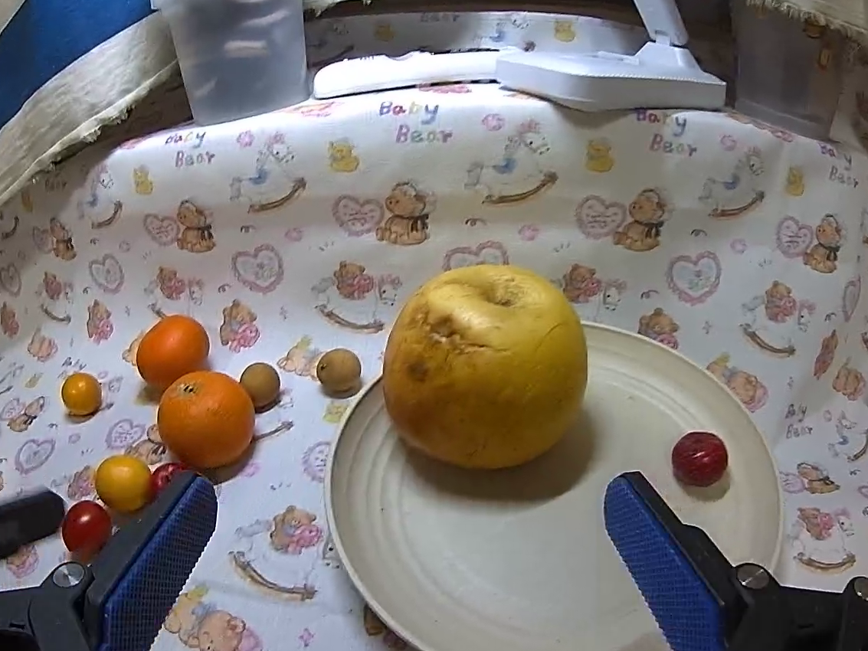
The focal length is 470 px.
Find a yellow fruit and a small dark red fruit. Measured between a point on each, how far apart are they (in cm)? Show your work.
Yellow fruit: at (486, 349), depth ≈ 16.4 cm
Small dark red fruit: at (699, 456), depth ≈ 17.0 cm
Difference in the image plane ≈ 10.8 cm
Depth difference = 17.0 - 16.4 = 0.6 cm
Distance = √(difference in the image plane² + depth difference²) = √(10.8² + 0.6²) = 10.8 cm
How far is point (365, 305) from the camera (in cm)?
28.1
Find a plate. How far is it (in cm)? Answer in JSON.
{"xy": [498, 574], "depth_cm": 16.0}
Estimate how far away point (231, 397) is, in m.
0.21
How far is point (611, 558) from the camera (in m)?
0.16
